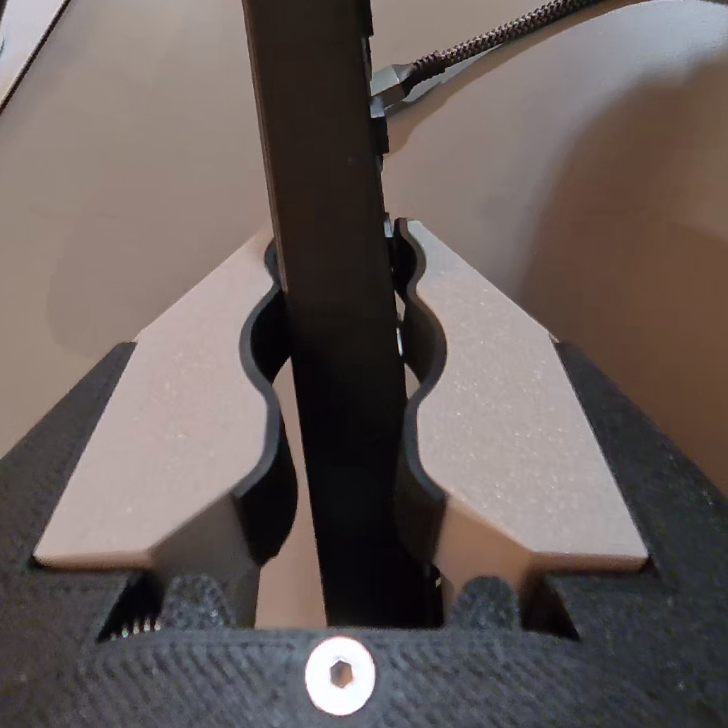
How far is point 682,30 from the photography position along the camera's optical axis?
0.176m

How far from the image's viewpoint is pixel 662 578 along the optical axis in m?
0.067

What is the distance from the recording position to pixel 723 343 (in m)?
0.150

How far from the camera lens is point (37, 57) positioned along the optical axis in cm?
38.2

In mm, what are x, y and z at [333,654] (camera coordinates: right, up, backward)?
(-3, -26, -56)

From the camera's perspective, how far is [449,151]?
7.99 inches

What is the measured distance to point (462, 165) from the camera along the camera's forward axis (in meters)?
0.198

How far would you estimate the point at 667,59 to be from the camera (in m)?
0.175

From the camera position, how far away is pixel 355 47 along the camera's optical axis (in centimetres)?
9.3

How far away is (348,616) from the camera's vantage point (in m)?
0.118
